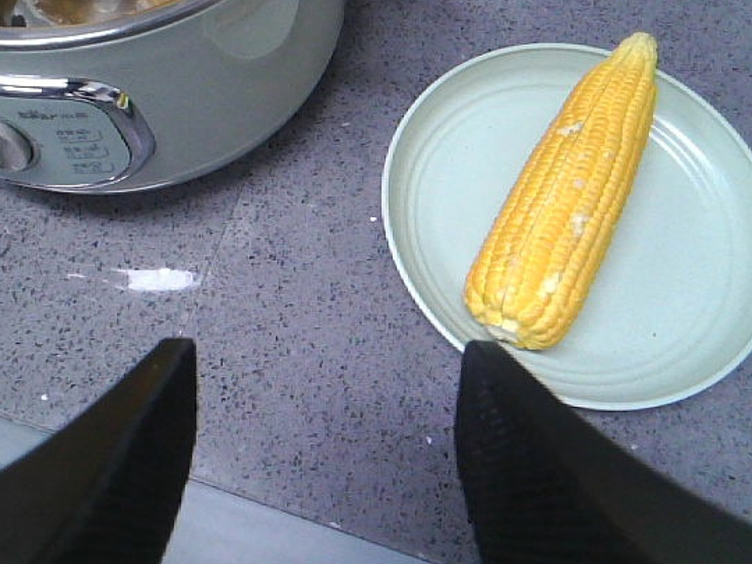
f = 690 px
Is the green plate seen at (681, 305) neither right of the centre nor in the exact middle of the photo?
no
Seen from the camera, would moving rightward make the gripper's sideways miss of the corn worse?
no
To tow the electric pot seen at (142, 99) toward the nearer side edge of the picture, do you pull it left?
yes
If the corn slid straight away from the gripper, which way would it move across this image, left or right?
right
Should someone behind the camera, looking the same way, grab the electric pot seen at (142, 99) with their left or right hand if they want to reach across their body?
right
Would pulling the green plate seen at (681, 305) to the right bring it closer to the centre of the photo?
no
